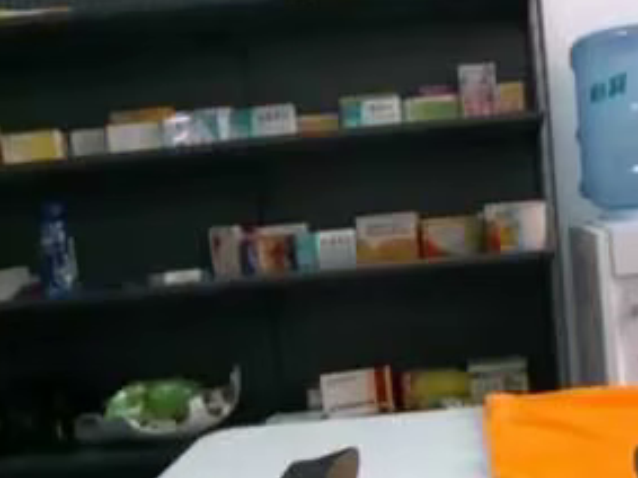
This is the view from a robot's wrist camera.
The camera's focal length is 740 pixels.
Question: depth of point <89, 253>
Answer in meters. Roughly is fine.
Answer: ~2.1 metres.

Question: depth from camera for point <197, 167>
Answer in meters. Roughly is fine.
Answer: ~2.0 metres.

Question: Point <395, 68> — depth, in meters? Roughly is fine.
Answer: ~1.9 metres.

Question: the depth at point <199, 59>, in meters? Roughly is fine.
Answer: ~2.0 metres.

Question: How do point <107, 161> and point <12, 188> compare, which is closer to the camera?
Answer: Point <107, 161>.

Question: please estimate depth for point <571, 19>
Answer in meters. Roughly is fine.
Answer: ~1.9 metres.

